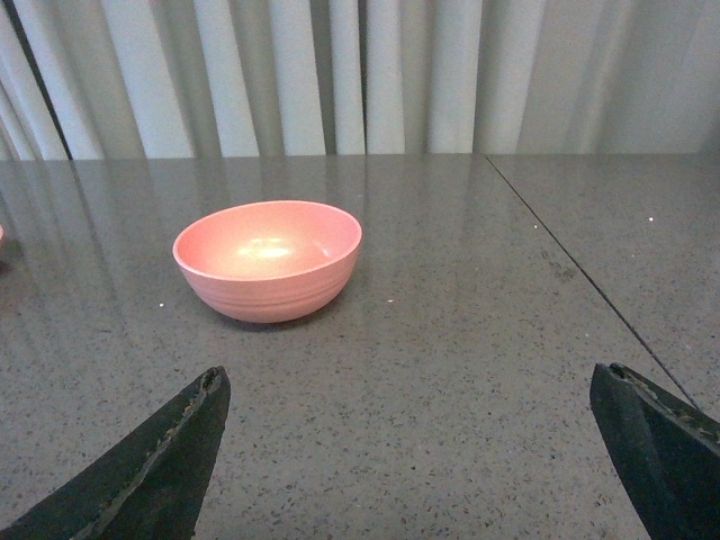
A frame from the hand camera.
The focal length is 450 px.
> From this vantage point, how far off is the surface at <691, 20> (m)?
Its depth is about 0.631 m.
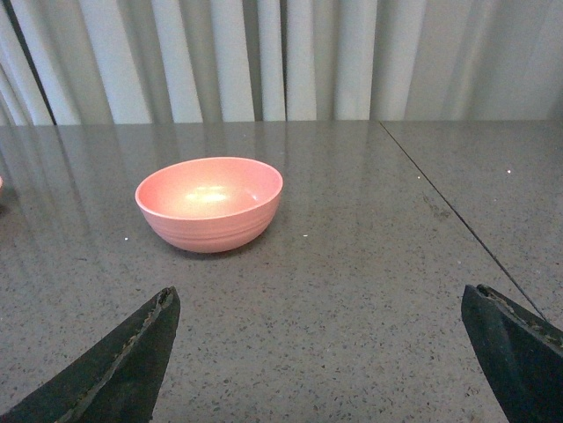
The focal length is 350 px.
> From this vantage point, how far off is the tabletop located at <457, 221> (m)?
Its depth is about 0.373 m.
